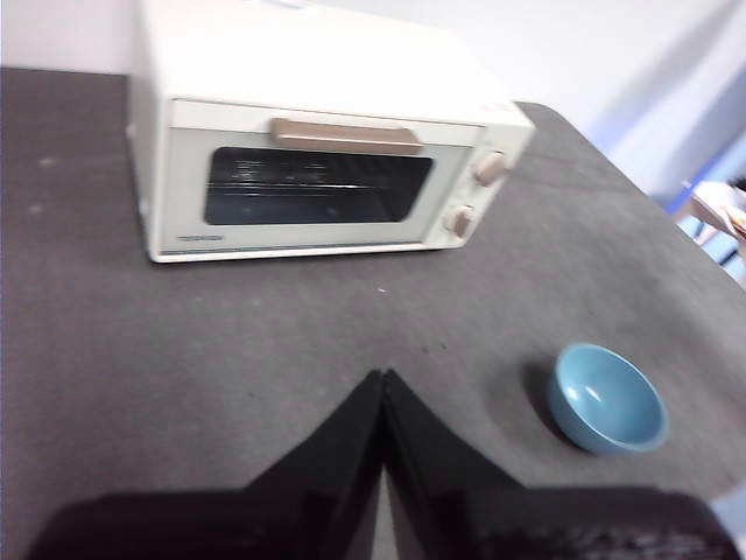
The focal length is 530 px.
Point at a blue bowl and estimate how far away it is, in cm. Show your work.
Pixel: (607, 407)
Endpoints: (549, 398), (660, 398)
Apparent size = 660 - 549 = 111 px
Physical size ~ 12.0 cm
Depth = focal length * physical size / apparent size = 530 * 12.0 / 111 = 57.3 cm
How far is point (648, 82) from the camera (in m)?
1.191
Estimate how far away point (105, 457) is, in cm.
39.0
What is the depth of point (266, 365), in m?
0.484
